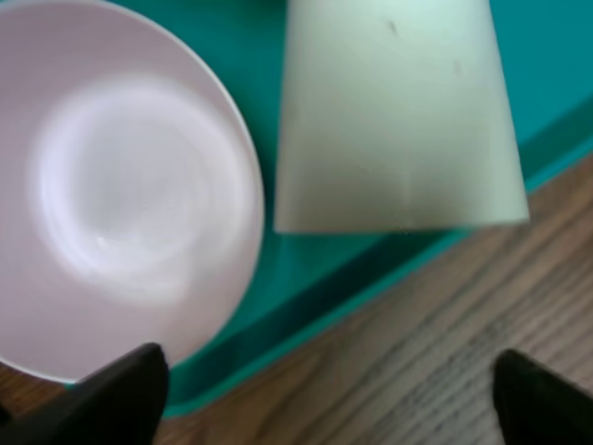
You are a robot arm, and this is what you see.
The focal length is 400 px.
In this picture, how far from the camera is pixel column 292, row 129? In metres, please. 0.11 m
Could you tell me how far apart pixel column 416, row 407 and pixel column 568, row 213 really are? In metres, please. 0.11 m
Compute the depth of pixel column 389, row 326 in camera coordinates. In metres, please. 0.17 m
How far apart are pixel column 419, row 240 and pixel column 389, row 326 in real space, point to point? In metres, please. 0.04 m
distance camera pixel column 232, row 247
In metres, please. 0.16 m
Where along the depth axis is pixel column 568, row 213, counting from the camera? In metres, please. 0.16 m
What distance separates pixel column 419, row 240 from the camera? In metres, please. 0.15 m
